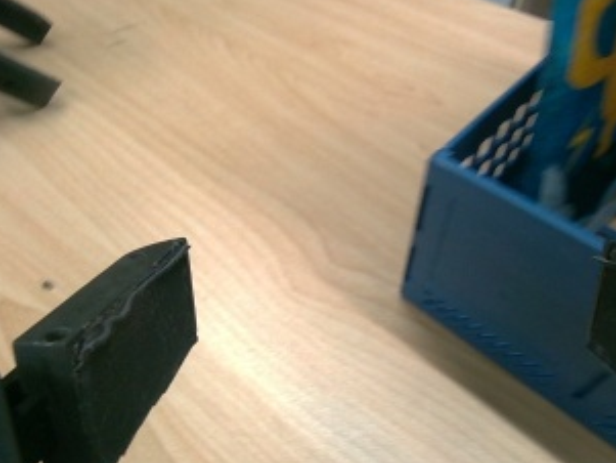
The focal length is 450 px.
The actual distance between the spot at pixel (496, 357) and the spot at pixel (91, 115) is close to 29.7cm.
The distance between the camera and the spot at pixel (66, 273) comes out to 23.3cm.
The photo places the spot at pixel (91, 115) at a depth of 31.8cm.
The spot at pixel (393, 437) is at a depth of 17.5cm.
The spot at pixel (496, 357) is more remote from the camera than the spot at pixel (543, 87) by 4.9cm.
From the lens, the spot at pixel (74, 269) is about 23.5cm away.
